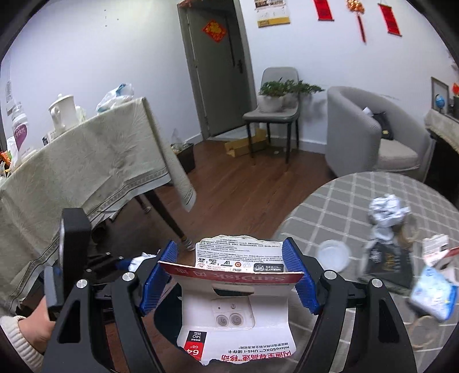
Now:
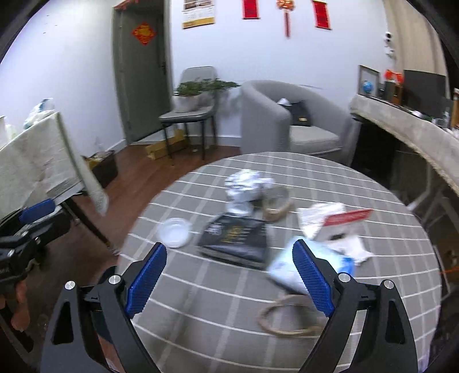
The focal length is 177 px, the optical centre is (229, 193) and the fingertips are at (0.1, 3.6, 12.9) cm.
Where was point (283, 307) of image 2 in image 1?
[415, 327]
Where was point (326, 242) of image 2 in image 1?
[439, 271]
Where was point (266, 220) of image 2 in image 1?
[405, 248]
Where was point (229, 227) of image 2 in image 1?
[384, 254]
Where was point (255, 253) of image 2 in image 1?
[405, 281]
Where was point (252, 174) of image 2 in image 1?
[397, 202]
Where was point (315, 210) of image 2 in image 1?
[433, 240]
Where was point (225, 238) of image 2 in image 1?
[385, 265]
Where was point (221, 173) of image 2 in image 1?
[353, 192]
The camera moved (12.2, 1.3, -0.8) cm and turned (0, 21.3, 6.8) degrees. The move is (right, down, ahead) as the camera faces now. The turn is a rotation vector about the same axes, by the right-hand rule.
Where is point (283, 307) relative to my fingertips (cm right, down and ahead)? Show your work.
Same point in image 1: (415, 327)
Lens distortion: too large to triangulate
Estimated depth ≈ 13.1 cm
Right of the camera ≈ 4.9 cm
Down from the camera ≈ 10.4 cm
From the fingertips = (right, down, depth) − fingertips = (4.9, 10.4, 13.1) − (0.1, 3.6, 12.9) = (4.8, 6.8, 0.2) cm
If I closed now, would that point be between the fingertips? no
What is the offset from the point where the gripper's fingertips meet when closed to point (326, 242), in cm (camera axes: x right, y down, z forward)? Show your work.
Same point in image 1: (439, 271)
Lens distortion: too large to triangulate
Estimated depth ≈ 18.5 cm
Right of the camera ≈ 11.8 cm
Down from the camera ≈ 5.9 cm
From the fingertips = (right, down, depth) − fingertips = (11.8, 5.9, 18.5) − (0.1, 3.6, 12.9) = (11.7, 2.3, 5.6) cm
If I closed now, would that point be between the fingertips? no
